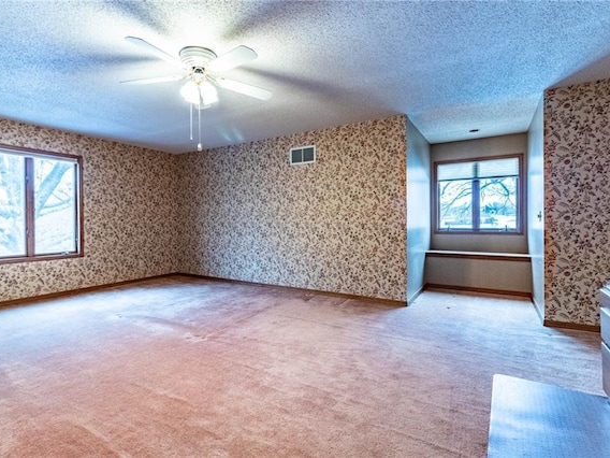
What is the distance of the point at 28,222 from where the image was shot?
15.0ft

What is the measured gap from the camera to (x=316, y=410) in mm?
1907

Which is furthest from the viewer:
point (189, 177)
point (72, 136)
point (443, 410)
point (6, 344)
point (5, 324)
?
point (189, 177)

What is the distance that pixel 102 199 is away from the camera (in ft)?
17.6

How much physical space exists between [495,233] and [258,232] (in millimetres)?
3996

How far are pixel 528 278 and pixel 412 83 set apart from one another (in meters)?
3.46

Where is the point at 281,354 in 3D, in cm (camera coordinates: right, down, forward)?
(-19, 105, 270)

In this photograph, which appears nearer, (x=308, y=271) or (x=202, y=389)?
(x=202, y=389)

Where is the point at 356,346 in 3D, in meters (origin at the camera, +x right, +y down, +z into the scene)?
(0.45, 1.05, 2.86)

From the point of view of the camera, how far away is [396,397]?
2.04 m

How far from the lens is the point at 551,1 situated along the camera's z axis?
6.57 feet

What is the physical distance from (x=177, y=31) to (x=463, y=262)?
16.3 feet

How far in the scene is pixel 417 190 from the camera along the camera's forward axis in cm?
484

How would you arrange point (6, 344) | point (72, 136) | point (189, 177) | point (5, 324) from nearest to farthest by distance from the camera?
point (6, 344)
point (5, 324)
point (72, 136)
point (189, 177)

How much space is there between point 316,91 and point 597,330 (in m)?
3.67

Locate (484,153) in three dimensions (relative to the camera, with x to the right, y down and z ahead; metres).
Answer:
(3.02, -1.27, 5.43)

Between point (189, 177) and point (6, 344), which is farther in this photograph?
point (189, 177)

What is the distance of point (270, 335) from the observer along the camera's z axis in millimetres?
3130

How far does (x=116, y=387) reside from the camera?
7.08ft

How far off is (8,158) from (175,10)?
161 inches

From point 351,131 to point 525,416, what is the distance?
3826mm

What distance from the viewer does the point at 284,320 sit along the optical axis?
360 cm

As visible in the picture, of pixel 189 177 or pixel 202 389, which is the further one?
pixel 189 177
